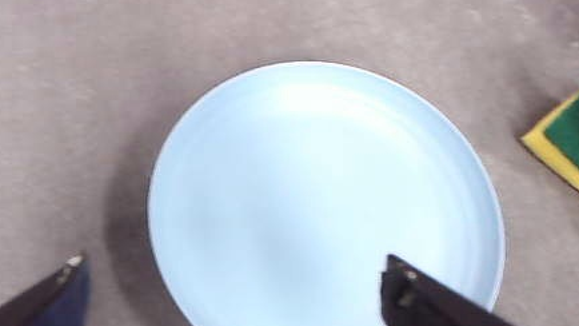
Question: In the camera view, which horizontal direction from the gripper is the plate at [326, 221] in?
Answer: Right

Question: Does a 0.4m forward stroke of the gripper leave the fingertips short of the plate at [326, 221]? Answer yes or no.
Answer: No

